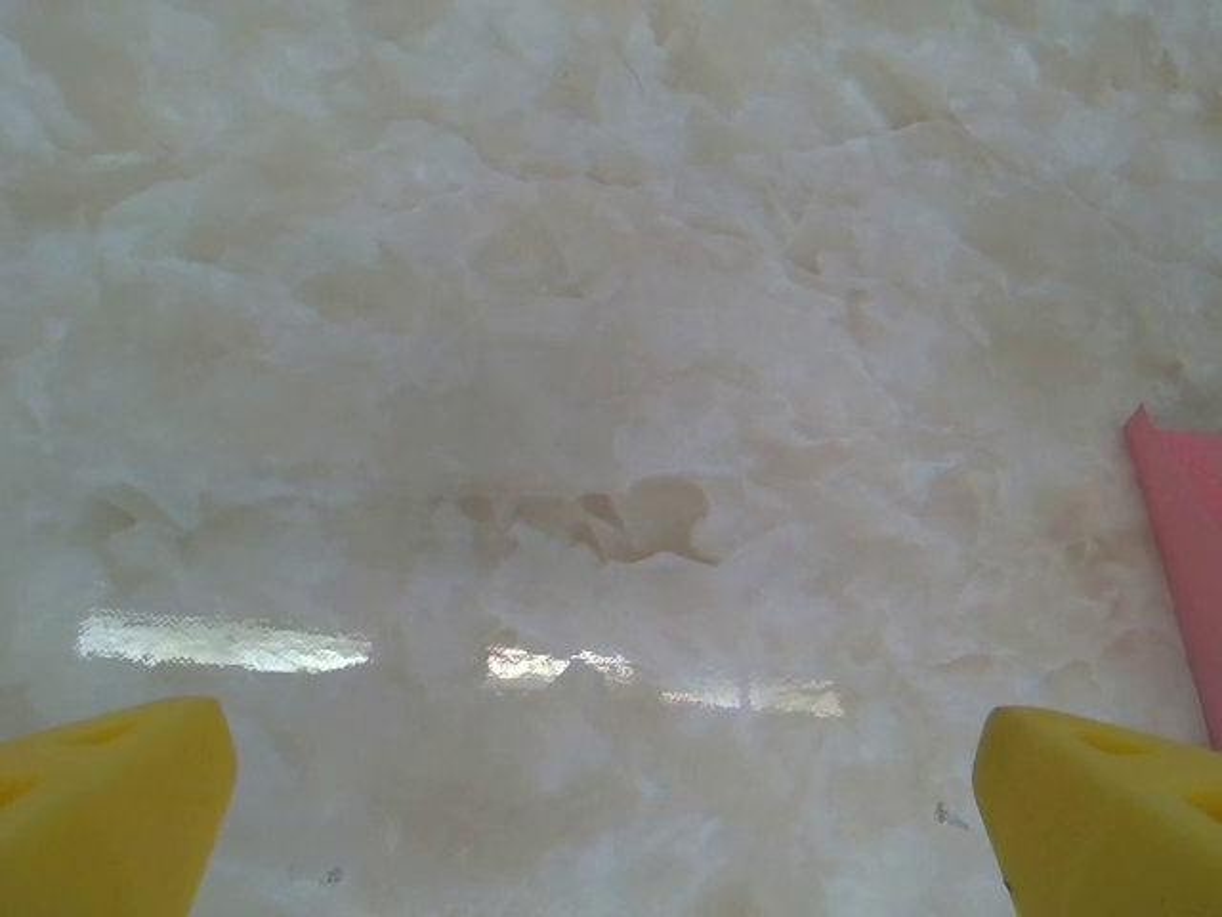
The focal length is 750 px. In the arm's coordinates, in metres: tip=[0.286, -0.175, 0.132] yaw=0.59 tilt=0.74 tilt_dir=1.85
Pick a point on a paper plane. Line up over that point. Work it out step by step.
Paper plane: pixel (1184, 545)
Spot straight below the gripper: (484, 692)
Offset right in the image ≈ 0.234 m
Offset up in the image ≈ 0.047 m
Image right, in the arm's axes = (cos(yaw), sin(yaw)) = (cos(0.59), sin(0.59)) = (0.831, 0.556)
Image up, in the arm's axes = (-sin(yaw), cos(yaw)) = (-0.556, 0.831)
Move = offset right · image right + offset up · image up = 0.234 · (0.831, 0.556) + 0.047 · (-0.556, 0.831) = (0.168, 0.169) m
Target = tip + move = (0.286, -0.175) + (0.168, 0.169) = (0.454, -0.006) m
Length of the move = √(0.168² + 0.169²) = 0.238 m
Lined up to begin with (within 0.02 m)? 0.238 ≥ 0.02, so no
